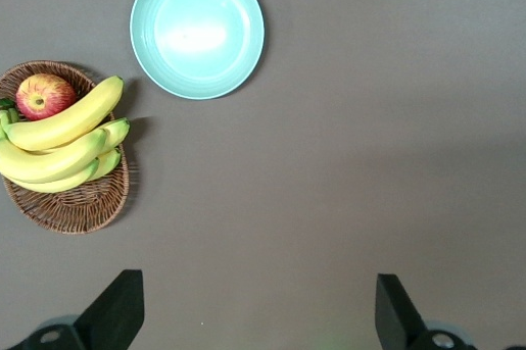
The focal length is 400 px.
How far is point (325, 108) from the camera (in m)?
0.622
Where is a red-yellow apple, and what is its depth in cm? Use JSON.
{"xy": [44, 95], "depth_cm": 55.9}
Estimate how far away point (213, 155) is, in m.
0.643
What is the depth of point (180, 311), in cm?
70.7
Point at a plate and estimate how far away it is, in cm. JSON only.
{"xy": [196, 19], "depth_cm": 59.5}
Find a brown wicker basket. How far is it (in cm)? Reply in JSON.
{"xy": [85, 208], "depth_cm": 65.8}
